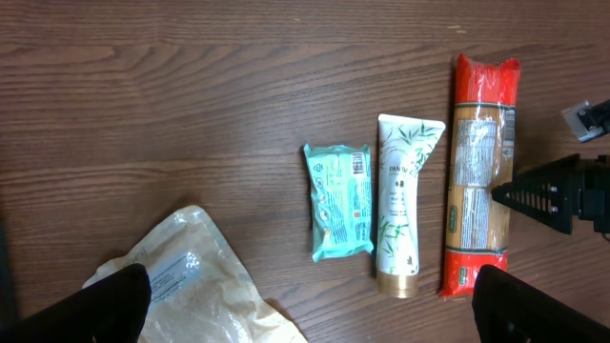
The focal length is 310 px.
Q: lateral offset of the long orange spaghetti packet seen at 486,81 from the end effector's fingertips.
Right: 0.216 meters
Can you confirm the tube seen at 410,134 lies to the right of the end effector? Yes or no?
Yes
What direction, left or right, puts the gripper in line with the green packet seen at 337,162?
Right
How big a vertical shift, in the gripper frame, aims the gripper at the long orange spaghetti packet seen at 486,81?
Up: 0.008 meters
How far must the end effector move forward until its tips are level with the green packet seen at 337,162?
Approximately 0.245 meters
Robot self-check: advance 0.13 meters in gripper direction; still short of the tube seen at 410,134? Yes or no?
Yes
